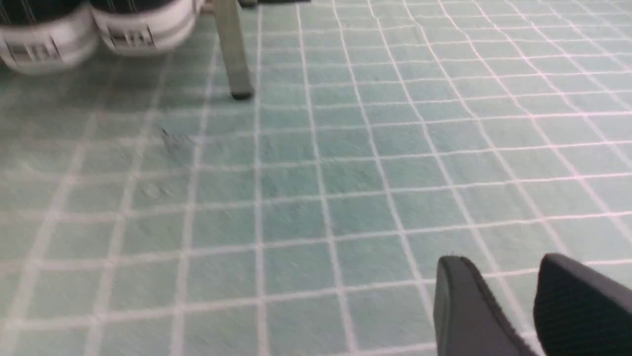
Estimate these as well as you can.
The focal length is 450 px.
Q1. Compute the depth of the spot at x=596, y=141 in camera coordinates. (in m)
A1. I'd say 0.36 m.

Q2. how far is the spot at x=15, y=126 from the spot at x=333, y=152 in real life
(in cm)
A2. It's about 27 cm.

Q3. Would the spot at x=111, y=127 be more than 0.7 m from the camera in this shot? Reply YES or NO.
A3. NO

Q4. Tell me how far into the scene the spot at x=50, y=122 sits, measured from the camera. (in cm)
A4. It's about 39 cm away.

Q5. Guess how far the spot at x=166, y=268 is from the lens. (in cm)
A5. Roughly 28 cm.

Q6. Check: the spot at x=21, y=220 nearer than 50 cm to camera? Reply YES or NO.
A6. YES

